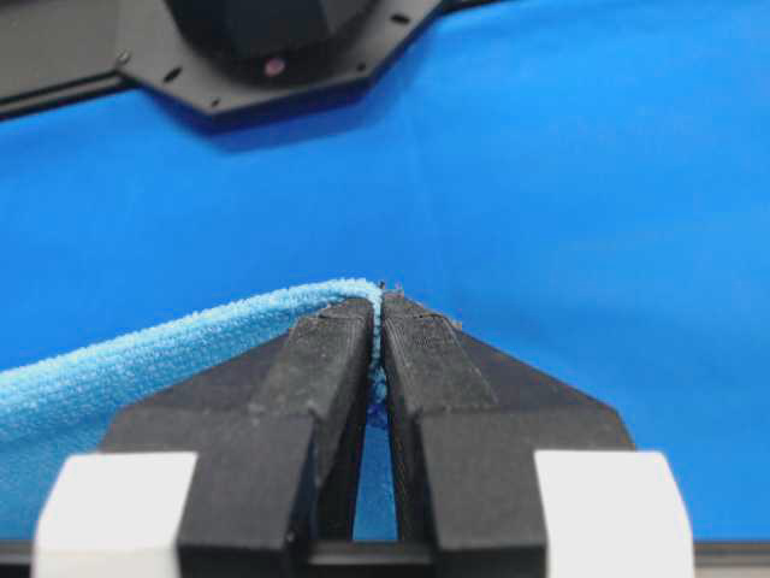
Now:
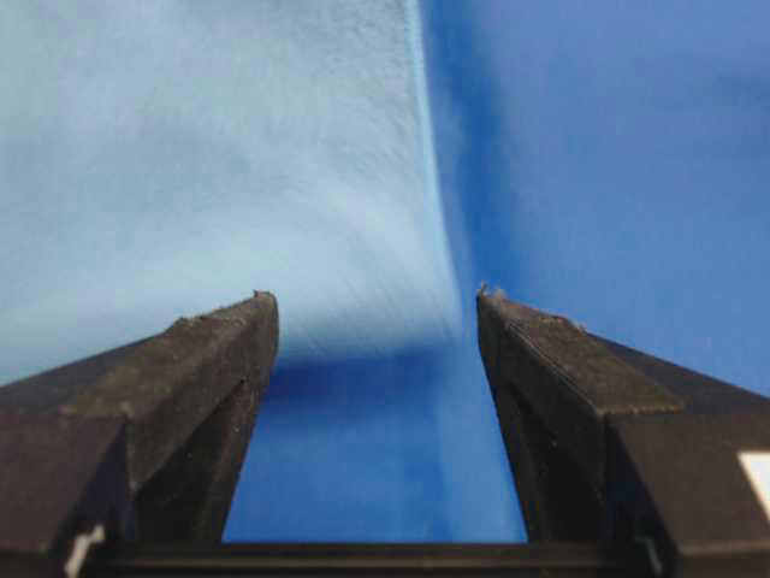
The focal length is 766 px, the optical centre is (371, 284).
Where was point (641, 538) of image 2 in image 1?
on the gripper
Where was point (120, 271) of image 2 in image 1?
out of view
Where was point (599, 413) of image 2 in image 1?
on the gripper
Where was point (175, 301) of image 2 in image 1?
out of view
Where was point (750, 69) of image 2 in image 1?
out of view
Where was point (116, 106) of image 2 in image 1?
out of view
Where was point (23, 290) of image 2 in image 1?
out of view
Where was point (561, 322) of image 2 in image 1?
on the gripper
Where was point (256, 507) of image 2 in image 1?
out of view
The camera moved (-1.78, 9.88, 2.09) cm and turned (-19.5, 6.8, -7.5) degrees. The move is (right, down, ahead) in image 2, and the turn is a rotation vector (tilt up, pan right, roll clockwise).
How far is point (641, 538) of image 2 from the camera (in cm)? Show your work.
Same point in image 1: it moves with the camera, so can't triangulate
Depth ~ 8.4 cm
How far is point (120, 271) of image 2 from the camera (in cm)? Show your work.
Same point in image 1: out of view, so can't triangulate
Depth ~ 22.0 cm
